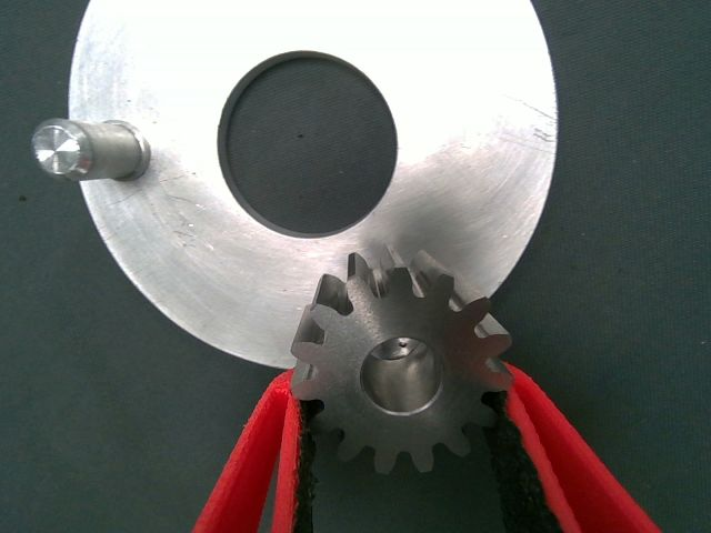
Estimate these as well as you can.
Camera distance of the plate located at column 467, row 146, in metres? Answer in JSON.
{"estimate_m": 0.118}
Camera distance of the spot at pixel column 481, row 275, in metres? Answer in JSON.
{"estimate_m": 0.127}
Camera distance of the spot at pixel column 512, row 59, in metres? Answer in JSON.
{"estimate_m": 0.112}
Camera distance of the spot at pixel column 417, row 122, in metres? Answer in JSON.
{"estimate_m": 0.117}
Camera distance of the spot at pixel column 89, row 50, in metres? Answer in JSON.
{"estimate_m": 0.116}
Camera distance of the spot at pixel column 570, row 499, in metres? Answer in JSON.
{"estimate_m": 0.070}
